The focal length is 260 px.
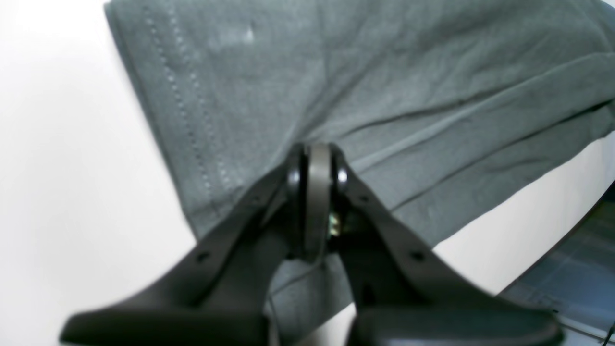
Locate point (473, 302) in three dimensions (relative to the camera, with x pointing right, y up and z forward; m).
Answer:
(0.032, -0.025, 0.051)

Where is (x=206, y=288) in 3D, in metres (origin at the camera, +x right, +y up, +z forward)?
(-0.023, -0.024, 0.055)

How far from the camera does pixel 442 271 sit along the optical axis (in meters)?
0.059

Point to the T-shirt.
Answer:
(384, 87)

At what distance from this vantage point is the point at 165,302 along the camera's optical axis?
0.166 ft

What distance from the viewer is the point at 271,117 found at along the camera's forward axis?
11.5 cm

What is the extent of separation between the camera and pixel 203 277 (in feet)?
0.189

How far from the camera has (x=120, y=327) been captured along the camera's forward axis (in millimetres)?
39

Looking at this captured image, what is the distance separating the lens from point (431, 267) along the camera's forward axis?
61mm

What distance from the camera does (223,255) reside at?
6.4cm

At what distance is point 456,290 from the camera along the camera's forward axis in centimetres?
5.4
